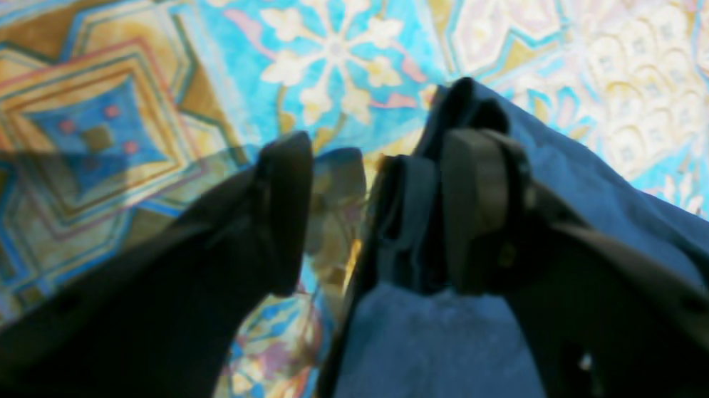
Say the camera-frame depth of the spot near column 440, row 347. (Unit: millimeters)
183 millimeters.

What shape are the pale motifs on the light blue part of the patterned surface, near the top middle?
Like flowers or snowflakes

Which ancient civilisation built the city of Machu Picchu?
Machu Picchu was built by the Inca.

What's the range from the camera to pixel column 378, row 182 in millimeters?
I'd say 169 millimeters.

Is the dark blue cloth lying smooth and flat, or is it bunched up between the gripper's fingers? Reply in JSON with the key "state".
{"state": "bunched up"}

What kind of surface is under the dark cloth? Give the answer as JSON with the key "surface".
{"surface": "a colourful patterned surface with floral and geometric designs"}

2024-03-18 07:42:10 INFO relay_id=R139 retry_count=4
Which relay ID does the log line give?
The log line gives the relay ID as R139.

